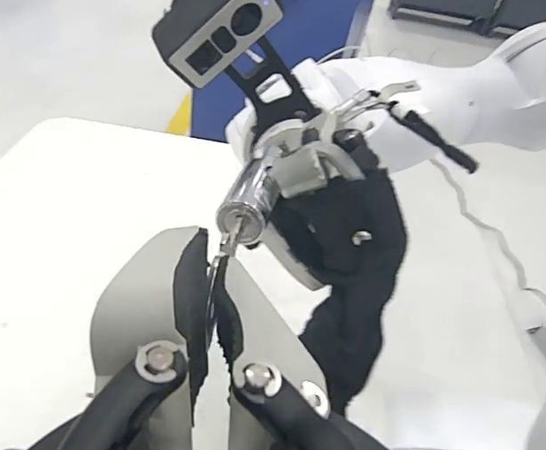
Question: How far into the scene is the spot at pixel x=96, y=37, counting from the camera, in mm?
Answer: 2768 millimetres

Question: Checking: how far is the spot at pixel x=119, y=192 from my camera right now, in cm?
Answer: 63 centimetres

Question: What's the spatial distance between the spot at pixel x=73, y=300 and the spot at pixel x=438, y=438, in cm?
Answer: 62 centimetres

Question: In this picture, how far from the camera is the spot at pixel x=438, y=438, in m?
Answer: 0.70 metres

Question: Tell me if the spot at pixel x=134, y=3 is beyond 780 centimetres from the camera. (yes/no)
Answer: No

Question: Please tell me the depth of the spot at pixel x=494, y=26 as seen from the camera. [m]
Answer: 3.61 metres

